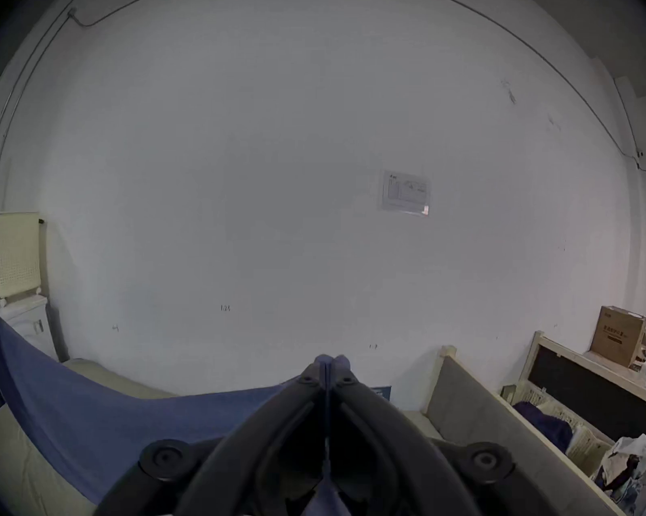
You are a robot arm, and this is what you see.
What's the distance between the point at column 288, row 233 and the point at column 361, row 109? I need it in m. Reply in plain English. The point at column 361, row 109 lies at a distance from the point at column 288, row 233 of about 0.584 meters.
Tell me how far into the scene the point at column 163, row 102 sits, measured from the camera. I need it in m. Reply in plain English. Measured from the camera, the point at column 163, row 102 is 0.708 meters away.
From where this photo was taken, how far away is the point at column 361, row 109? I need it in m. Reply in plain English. The point at column 361, row 109 has a depth from the camera of 0.799 meters.
